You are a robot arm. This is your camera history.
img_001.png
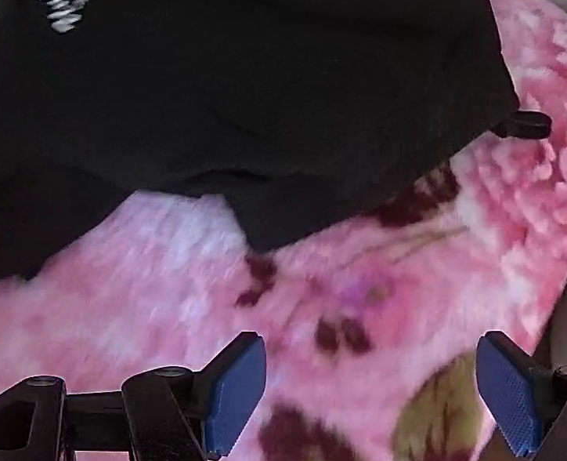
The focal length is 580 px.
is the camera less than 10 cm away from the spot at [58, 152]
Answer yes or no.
no
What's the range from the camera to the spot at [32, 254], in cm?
32.2 cm
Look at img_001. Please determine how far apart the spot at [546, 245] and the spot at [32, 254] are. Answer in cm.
28.9 cm
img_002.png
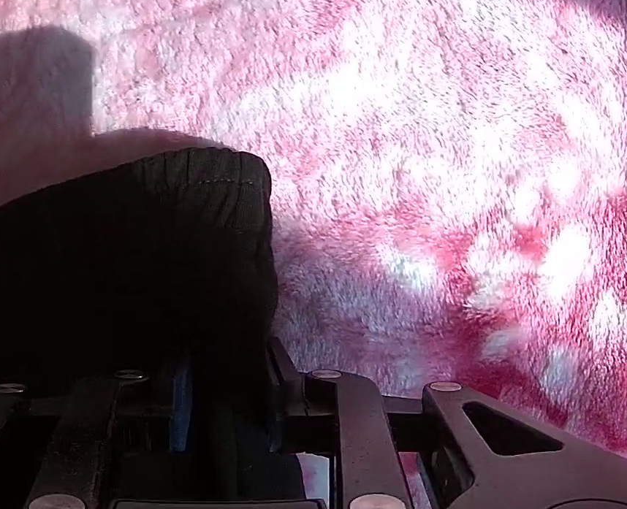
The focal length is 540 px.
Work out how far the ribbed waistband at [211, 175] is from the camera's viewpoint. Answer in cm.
17.4 cm
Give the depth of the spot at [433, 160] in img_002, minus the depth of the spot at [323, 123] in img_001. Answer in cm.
-11.1 cm
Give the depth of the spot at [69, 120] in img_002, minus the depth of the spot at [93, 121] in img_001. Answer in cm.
-9.4 cm
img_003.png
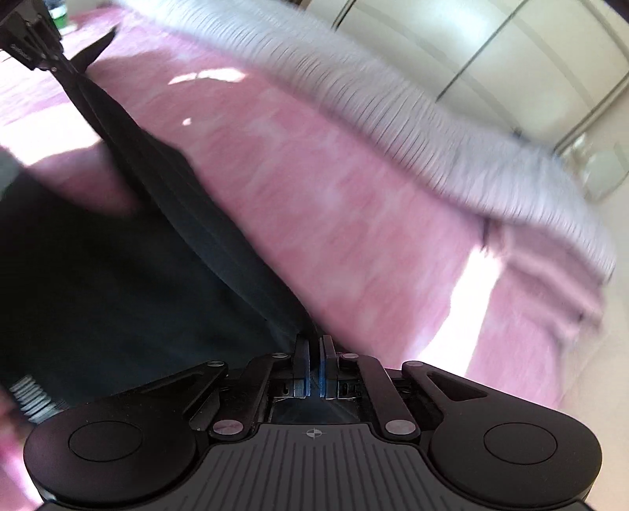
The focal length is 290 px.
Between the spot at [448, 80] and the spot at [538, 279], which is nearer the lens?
the spot at [538, 279]
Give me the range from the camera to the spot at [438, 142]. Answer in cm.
60.3 cm
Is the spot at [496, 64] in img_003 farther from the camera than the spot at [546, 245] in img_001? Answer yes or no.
yes
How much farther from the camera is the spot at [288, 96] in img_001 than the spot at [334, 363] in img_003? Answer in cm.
18.5 cm
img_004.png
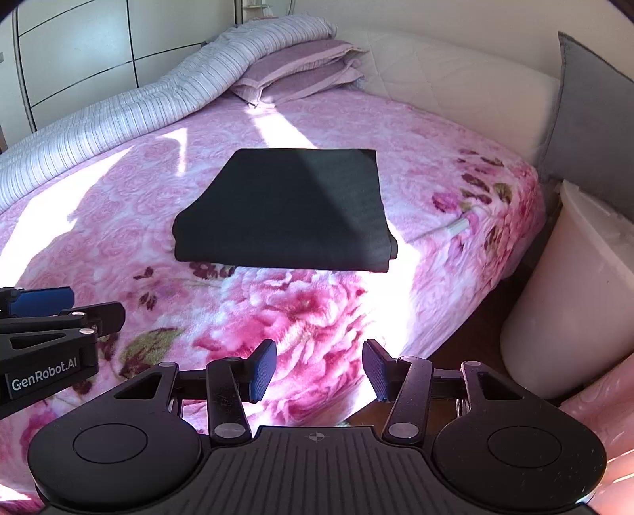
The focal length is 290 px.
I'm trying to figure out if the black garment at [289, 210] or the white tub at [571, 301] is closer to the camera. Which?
the black garment
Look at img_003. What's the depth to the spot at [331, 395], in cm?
9.7 cm
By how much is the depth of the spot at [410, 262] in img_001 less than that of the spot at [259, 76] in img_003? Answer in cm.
27.5 cm
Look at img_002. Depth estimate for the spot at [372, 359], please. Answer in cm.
17.3 cm
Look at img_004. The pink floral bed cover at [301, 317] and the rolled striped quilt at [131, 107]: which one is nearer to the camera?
the pink floral bed cover
